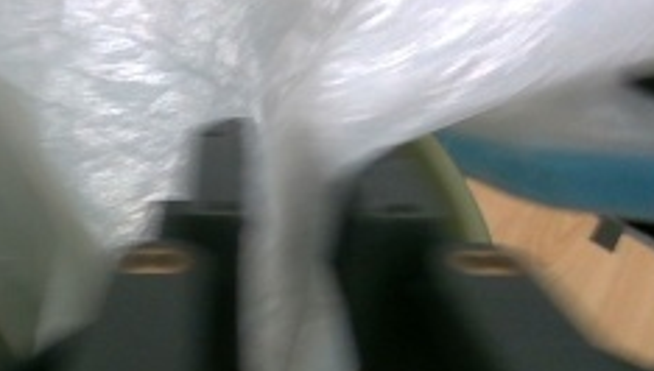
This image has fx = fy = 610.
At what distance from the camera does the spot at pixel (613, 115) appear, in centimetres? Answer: Estimated at 24.1 centimetres.
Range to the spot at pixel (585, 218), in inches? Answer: Looks like 21.9 inches.
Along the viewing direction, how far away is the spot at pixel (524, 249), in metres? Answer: 0.498 metres from the camera.
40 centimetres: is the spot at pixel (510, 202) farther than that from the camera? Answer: yes
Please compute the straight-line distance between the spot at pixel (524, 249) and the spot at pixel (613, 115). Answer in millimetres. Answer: The distance is about 273 millimetres.
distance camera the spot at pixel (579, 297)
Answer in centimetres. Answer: About 47.4 centimetres from the camera.
